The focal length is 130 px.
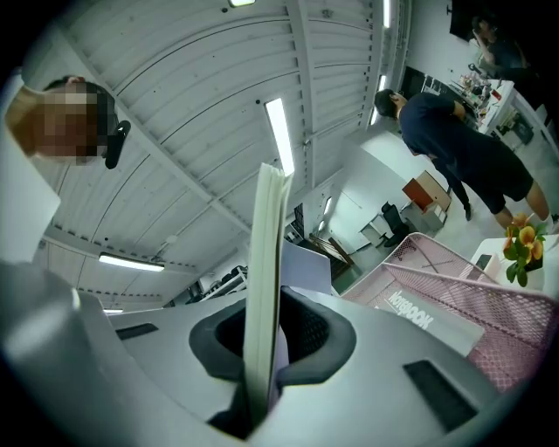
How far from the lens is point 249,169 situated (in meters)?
2.112

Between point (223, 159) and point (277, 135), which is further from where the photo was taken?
point (223, 159)

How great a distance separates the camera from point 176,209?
1.788m

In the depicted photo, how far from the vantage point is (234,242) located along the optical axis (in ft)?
11.048

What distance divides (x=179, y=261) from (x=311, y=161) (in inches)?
150.01

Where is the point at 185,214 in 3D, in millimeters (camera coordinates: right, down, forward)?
(-1545, -121, 1966)

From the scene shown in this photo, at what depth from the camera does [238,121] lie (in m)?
1.409

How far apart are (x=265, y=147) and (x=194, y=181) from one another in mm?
1195

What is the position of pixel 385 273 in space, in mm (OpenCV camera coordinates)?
(238, 115, 232)

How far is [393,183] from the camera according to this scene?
2.349m

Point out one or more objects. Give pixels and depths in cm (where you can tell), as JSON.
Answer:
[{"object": "organizer", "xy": [463, 297]}, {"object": "notebook", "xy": [267, 261], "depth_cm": 8.2}]

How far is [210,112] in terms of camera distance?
1.136m

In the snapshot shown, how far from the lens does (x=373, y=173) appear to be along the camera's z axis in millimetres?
2695

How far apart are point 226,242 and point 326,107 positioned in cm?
373.7

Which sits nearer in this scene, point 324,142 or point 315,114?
point 315,114

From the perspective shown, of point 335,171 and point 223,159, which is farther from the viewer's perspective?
point 335,171

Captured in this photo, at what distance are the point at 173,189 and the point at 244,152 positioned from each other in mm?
1160

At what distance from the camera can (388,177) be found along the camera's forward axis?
239.3 centimetres
